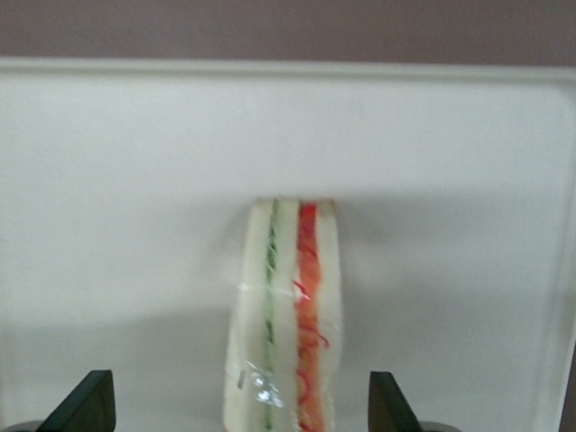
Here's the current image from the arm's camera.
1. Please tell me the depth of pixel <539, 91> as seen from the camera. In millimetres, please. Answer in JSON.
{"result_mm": 258}
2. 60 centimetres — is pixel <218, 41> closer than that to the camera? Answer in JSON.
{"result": true}
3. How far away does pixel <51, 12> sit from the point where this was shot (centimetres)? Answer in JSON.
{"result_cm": 23.3}
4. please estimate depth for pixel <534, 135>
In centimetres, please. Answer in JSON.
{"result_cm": 26.3}
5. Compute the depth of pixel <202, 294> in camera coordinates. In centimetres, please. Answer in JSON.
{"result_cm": 26.6}
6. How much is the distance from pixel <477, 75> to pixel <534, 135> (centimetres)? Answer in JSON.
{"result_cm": 5.1}
